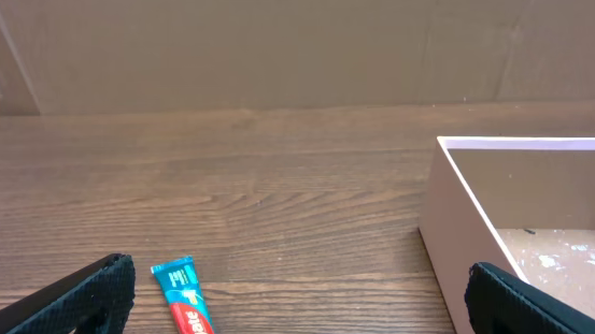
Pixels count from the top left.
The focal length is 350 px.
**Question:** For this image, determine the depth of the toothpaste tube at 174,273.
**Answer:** 29.1 centimeters

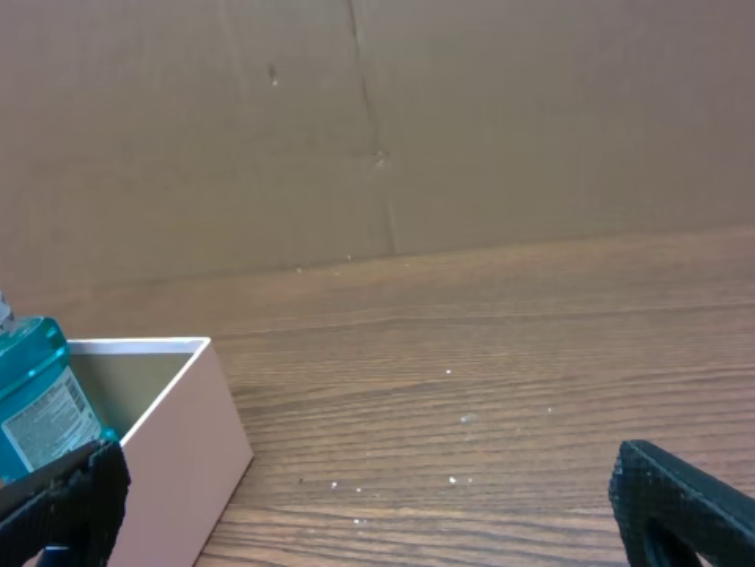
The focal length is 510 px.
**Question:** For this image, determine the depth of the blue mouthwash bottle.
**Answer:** 29.1 centimeters

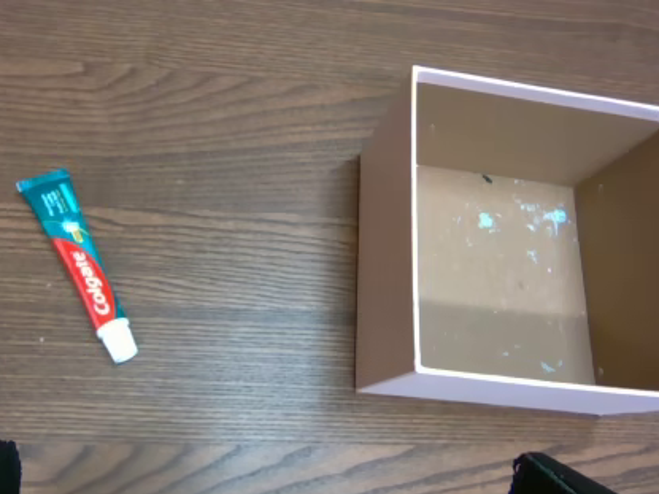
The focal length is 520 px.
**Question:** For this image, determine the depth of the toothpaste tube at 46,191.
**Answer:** 35.1 centimeters

